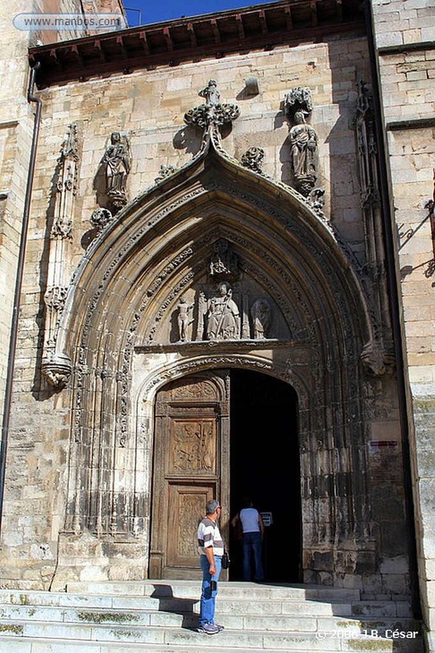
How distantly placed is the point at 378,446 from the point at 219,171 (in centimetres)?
428

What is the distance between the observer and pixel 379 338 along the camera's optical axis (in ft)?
25.5

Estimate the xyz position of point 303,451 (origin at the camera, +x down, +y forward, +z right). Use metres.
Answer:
(1.58, 8.46, 1.08)

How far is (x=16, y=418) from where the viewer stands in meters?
8.88

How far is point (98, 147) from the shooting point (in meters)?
9.99

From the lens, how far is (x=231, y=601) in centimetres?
708

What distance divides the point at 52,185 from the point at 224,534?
5557 millimetres

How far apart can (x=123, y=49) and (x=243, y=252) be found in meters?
3.76

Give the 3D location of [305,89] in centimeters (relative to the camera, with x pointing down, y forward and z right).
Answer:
(-329, 930, 122)

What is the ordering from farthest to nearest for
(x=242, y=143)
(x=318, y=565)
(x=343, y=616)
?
(x=242, y=143) > (x=318, y=565) > (x=343, y=616)

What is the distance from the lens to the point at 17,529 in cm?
850

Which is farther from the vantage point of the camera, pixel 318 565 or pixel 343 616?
pixel 318 565

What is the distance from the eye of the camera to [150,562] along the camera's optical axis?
873 centimetres

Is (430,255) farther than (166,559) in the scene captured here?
No

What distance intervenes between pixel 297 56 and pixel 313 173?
2.07 m

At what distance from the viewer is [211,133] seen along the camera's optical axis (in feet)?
30.5

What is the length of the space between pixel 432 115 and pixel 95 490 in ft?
20.3

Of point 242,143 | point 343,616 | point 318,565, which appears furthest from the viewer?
point 242,143

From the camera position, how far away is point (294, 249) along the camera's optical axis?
8.96 meters

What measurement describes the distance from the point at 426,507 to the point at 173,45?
7563 millimetres

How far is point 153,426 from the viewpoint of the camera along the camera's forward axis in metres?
9.27

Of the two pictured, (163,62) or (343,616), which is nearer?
(343,616)

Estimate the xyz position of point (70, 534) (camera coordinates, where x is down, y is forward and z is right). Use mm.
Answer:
(2588, 8344, -1832)
